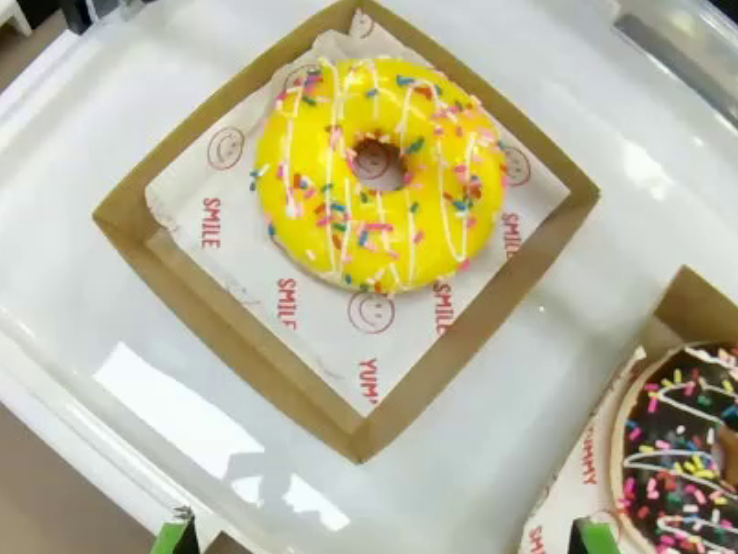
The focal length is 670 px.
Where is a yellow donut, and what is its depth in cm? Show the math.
Position in the image: (362, 237)
Endpoints: (262, 139), (498, 212)
Size in pixels = √((498 − 262)² + (212 − 139)²) = 247 px
True size ≈ 9.1 cm
Depth = focal length × true size / size in pixels = 670 × 9.1 / 247 = 24.7 cm
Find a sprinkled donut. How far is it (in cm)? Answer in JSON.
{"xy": [713, 448], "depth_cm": 22.6}
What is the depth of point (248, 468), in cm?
24.0
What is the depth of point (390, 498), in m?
0.245
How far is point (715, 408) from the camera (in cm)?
22.8
